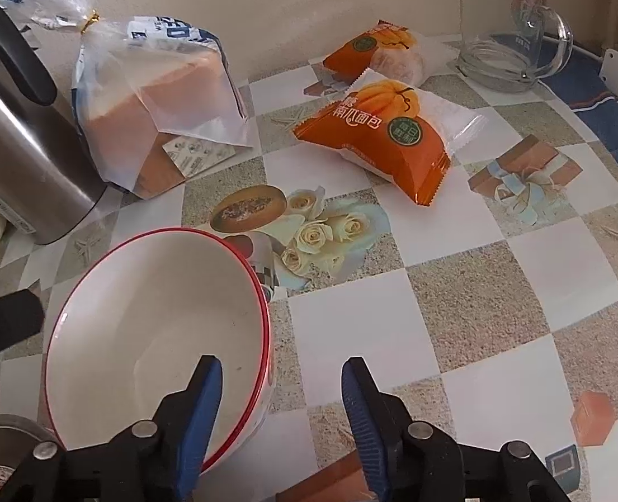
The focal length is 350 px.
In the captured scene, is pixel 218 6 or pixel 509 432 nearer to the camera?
pixel 509 432

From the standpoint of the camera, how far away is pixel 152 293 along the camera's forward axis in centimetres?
16.3

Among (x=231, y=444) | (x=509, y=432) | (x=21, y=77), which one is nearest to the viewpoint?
(x=231, y=444)

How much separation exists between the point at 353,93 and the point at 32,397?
316 mm

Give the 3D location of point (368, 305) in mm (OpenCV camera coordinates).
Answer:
(30, 27, 172)

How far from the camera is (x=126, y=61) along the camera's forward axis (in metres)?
0.17

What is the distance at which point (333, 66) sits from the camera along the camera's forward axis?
276 millimetres

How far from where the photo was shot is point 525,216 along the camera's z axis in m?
0.18

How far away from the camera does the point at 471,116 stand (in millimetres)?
198

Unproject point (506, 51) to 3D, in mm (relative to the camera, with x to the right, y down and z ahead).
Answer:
(196, -195, 252)

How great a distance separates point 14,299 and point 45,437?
0.07 m

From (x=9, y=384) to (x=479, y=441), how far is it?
12.87 inches

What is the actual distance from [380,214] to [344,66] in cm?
15.5

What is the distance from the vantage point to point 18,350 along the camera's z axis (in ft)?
0.65

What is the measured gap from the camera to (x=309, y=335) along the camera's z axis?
17.0 cm

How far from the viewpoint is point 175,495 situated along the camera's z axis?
0.06 metres

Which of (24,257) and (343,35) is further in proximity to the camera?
(343,35)

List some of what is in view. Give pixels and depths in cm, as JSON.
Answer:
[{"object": "red-rimmed bowl", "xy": [155, 326], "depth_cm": 18.1}, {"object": "checked table", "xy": [484, 283], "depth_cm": 16.5}]
